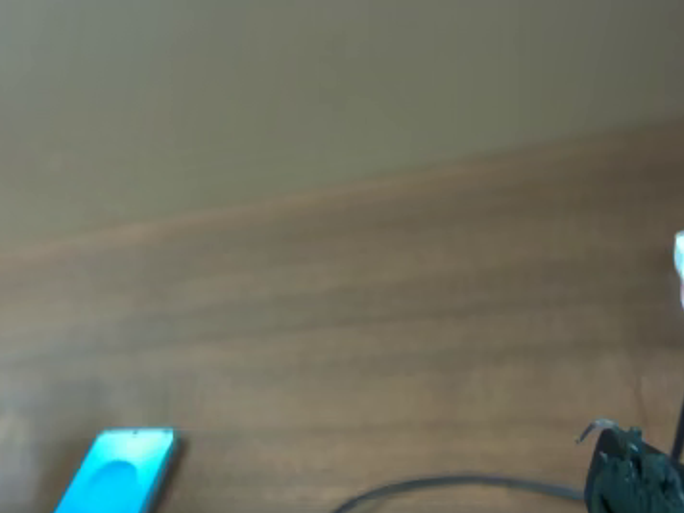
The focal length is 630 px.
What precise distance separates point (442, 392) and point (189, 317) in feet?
0.794

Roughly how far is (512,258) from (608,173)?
0.137 m

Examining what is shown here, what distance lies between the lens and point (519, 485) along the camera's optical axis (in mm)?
341

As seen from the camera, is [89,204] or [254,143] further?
[89,204]

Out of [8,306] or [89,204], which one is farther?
[89,204]

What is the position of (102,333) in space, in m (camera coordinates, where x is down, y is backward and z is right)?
(0.070, -0.555, -0.219)

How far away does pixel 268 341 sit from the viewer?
0.488m

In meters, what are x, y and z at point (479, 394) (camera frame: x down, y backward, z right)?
(0.085, -0.396, 0.084)

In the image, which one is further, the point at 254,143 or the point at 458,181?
the point at 254,143

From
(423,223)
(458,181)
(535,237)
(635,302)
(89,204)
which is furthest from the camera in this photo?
(89,204)

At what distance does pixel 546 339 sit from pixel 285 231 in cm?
28.8

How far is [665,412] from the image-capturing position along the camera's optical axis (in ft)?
1.170

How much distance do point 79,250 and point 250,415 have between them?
1.277ft

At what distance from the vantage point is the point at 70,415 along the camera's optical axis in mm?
472

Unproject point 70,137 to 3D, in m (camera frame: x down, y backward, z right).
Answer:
(-0.134, -0.674, -0.307)

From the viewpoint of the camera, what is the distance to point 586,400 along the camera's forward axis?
37.4cm

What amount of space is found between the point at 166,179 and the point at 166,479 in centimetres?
38.5

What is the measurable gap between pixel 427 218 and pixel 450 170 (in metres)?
0.084

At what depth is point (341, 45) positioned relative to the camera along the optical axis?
58.9 cm

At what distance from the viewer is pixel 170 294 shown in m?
0.579

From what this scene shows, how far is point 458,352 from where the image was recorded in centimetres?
43.0

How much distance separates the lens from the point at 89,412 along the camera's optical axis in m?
0.471

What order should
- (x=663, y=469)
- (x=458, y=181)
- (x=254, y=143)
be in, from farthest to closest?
(x=254, y=143) > (x=458, y=181) > (x=663, y=469)
